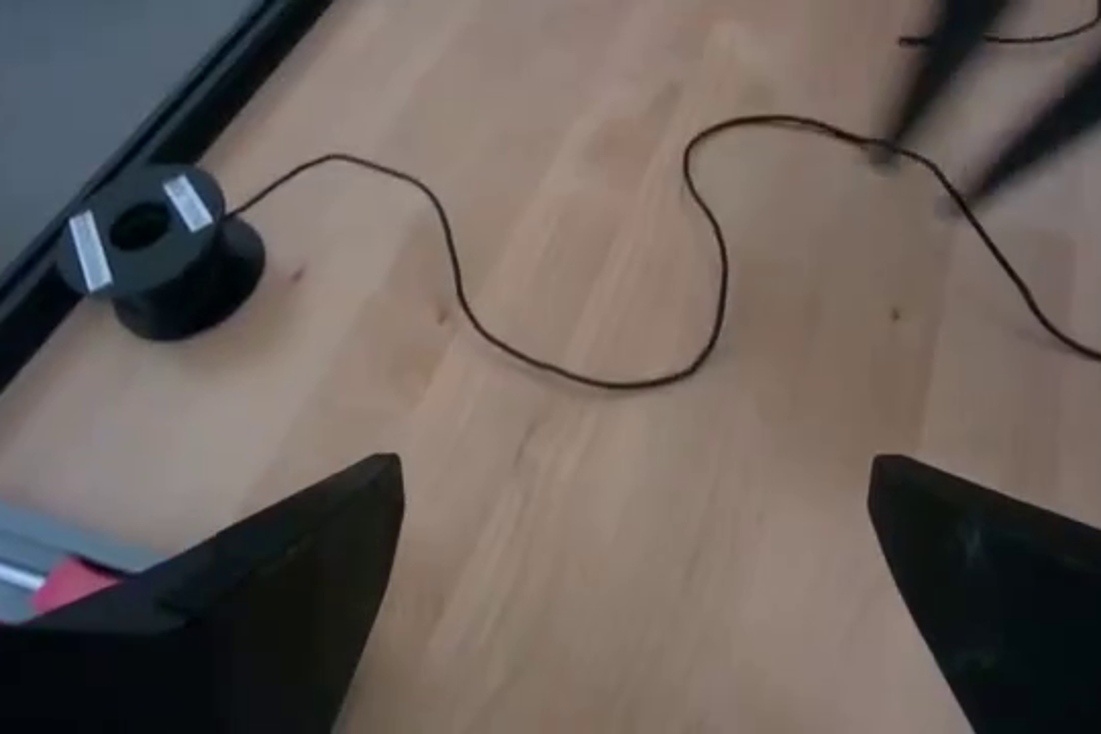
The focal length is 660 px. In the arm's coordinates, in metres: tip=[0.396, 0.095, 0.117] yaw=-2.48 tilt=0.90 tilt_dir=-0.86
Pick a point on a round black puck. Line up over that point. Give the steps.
Round black puck: at (164, 249)
Spot straight below the gripper: (639, 625)
Error right in the picture ≈ -0.177 m
Error up in the picture ≈ 0.134 m
Picture right, in the arm's axes = (cos(yaw), sin(yaw)) = (cos(-2.48), sin(-2.48)) = (-0.789, -0.614)
Picture up, in the arm's axes = (-sin(yaw), cos(yaw)) = (0.614, -0.789)
Move = error right * picture right + error up * picture up = -0.177 * (-0.789, -0.614) + 0.134 * (0.614, -0.789) = (0.222, 0.003) m
New position = tip + move = (0.396, 0.095) + (0.222, 0.003) = (0.618, 0.098) m
Length of the move = sqrt(0.222^2 + 0.003^2) = 0.222 m
Lined up before the move (within 0.02 m)? 0.222 >= 0.02, so no
